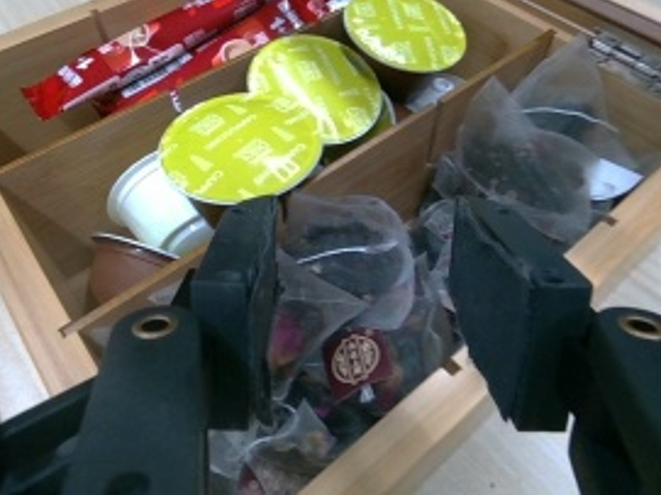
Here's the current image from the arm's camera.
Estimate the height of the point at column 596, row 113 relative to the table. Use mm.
69 mm.
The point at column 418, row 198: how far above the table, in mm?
28 mm.
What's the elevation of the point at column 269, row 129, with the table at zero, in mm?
82 mm.
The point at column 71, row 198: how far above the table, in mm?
52 mm.
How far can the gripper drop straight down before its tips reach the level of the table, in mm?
111 mm.
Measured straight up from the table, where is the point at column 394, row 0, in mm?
78 mm.
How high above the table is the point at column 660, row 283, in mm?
0 mm.
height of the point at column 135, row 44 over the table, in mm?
78 mm.
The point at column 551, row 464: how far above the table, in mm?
0 mm.
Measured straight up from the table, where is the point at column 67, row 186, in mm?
58 mm.
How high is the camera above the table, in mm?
202 mm.
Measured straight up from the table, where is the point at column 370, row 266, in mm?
60 mm.
